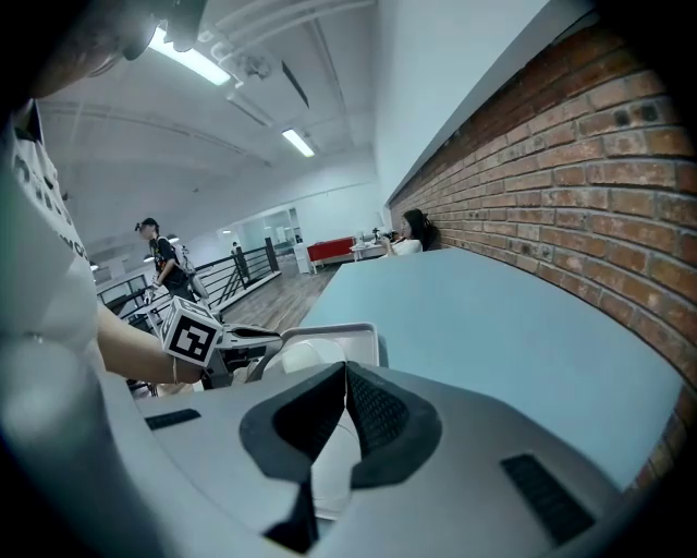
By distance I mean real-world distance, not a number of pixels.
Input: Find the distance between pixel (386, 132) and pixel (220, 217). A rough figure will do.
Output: approx. 18 ft
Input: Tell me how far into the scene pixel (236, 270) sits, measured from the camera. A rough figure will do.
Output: approx. 13 ft
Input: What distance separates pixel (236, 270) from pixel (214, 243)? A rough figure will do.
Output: approx. 6 ft
